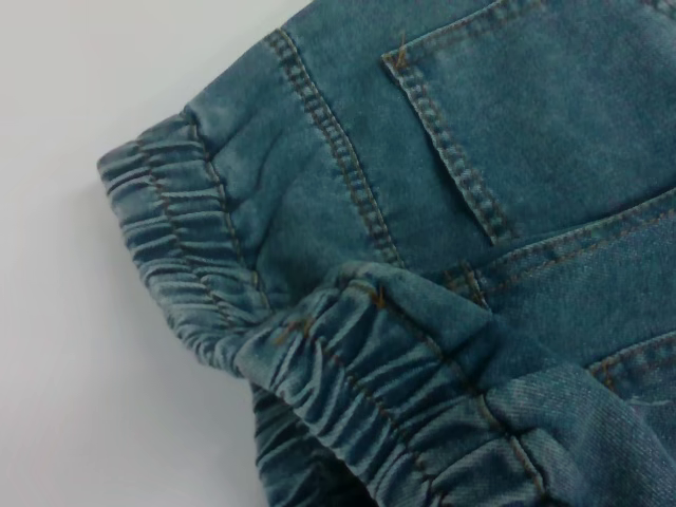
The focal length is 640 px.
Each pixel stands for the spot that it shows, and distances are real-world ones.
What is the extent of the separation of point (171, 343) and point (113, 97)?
121 millimetres

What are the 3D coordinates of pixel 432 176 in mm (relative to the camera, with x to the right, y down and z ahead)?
(44, -34, 278)

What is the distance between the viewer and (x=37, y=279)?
27.6 cm

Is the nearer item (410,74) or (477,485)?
(477,485)

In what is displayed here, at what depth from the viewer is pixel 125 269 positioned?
27.5 centimetres

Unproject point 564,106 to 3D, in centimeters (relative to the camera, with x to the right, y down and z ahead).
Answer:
(10.2, -6.6, 28.3)

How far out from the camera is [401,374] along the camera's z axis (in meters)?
0.224

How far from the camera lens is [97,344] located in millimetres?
265

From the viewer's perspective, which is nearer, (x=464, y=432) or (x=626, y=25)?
(x=464, y=432)

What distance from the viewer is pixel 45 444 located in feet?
0.831

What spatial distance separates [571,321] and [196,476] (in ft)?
0.514

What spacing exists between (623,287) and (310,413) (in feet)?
0.437

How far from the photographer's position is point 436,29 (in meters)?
0.296

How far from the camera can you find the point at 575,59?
289 mm

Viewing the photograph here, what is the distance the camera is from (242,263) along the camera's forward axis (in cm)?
26.9

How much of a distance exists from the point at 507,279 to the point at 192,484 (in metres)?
0.145

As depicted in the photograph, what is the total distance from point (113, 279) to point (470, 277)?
14.9 cm

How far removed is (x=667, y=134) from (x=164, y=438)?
0.241 meters

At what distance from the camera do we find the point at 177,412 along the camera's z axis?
255 mm

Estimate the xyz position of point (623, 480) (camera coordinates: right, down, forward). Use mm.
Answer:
(97, 74, 215)
